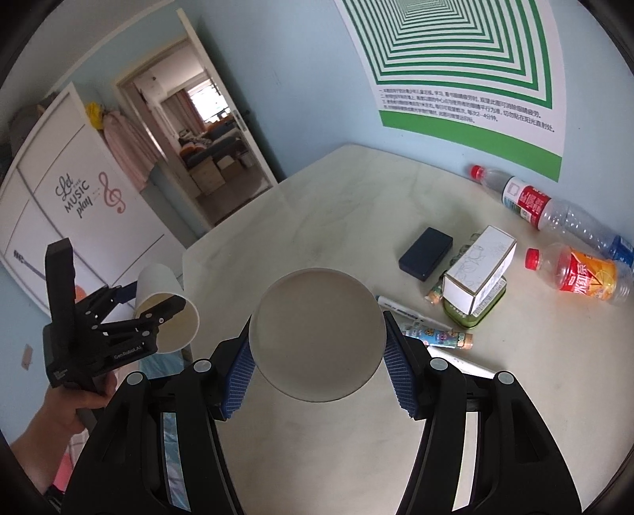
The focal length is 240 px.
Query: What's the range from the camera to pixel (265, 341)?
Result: Somewhere near 8.9 centimeters.
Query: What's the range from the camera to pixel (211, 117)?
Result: Somewhere near 416.9 centimeters.
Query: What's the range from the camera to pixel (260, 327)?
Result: Somewhere near 9.1 centimeters.
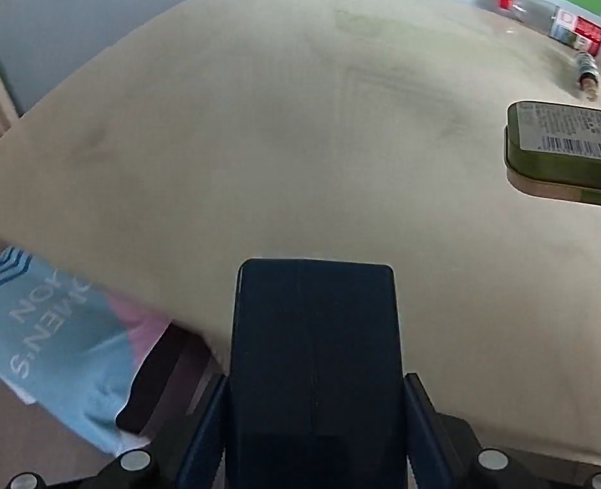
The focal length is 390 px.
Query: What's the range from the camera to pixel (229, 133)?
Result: Somewhere near 30.2 centimeters.
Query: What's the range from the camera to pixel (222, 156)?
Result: Somewhere near 28.4 centimeters.
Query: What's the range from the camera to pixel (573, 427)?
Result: Somewhere near 15.8 centimeters.
